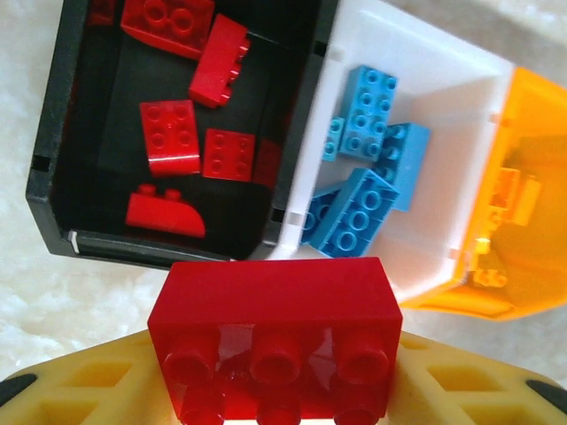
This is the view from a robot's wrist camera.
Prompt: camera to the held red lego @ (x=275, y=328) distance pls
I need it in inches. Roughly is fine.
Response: 3 in

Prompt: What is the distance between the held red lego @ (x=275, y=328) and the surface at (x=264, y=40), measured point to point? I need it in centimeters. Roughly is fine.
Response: 23 cm

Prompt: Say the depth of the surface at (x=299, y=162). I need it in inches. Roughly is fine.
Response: 7 in

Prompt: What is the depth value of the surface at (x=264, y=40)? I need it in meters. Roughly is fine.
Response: 0.24 m

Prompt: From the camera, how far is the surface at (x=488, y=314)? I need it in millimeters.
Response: 301 mm

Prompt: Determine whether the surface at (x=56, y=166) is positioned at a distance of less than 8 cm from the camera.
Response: no

